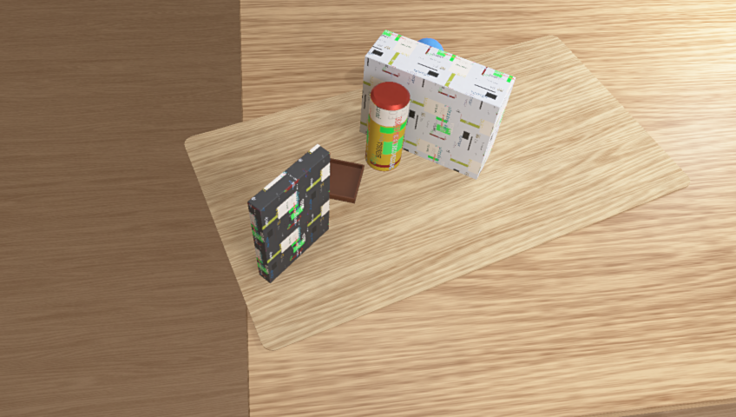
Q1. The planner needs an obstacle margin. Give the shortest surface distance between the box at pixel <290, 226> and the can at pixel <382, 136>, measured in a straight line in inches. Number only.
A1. 5

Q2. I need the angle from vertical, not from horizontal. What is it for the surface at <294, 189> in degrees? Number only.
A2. 0

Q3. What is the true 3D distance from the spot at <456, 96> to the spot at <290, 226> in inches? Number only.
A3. 11

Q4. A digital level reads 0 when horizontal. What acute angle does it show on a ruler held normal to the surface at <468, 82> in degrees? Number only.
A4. 90

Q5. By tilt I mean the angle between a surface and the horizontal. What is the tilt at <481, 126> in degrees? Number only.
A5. 90

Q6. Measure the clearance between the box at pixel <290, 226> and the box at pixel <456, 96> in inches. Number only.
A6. 7

